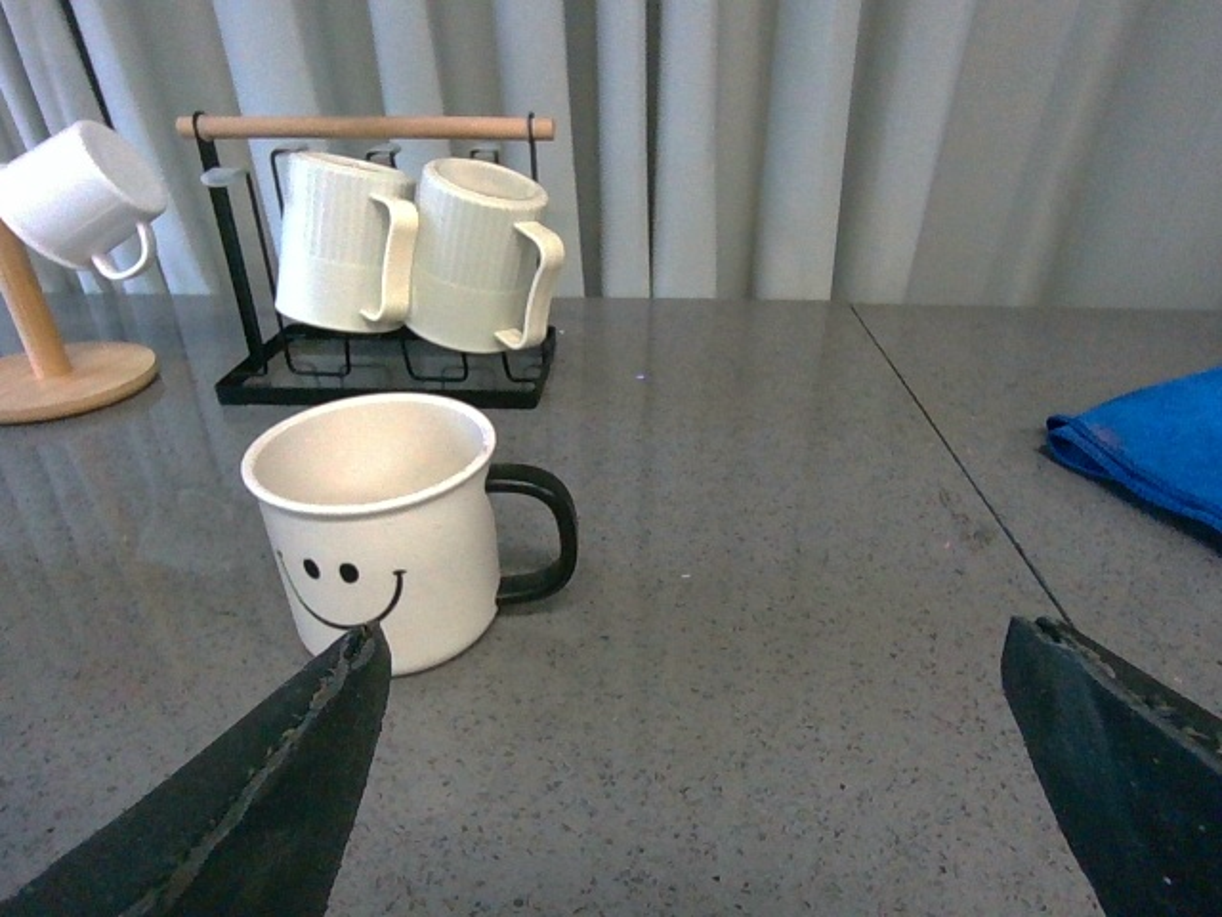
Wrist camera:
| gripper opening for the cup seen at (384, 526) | 10.8 centimeters |
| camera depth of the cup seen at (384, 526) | 26.5 centimeters |
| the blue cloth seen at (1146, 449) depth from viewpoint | 42.2 centimeters |
